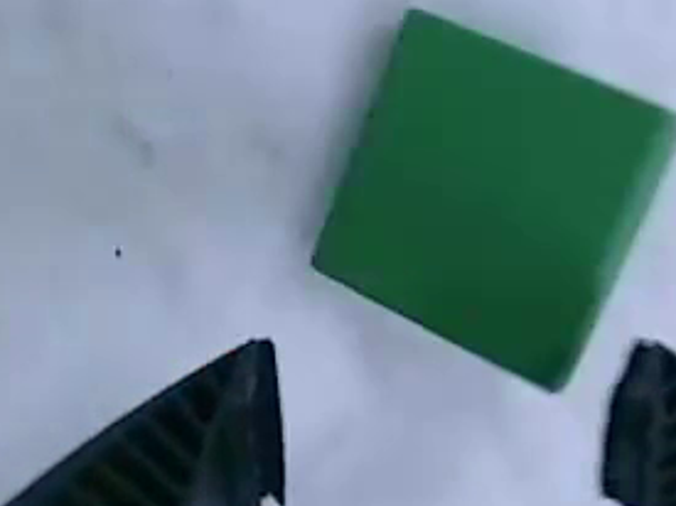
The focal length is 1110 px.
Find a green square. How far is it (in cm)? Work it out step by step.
Location: (502, 175)
Edges: (433, 331), (548, 62)
Apparent span = √((548 − 433)² + (331 − 62)²) = 293 px
Actual span ≈ 3.6 cm
Depth = focal length × actual span / apparent span = 1110 × 3.6 / 293 = 13.6 cm
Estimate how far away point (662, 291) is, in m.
0.149
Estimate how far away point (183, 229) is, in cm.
14.9
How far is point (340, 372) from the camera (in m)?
0.153
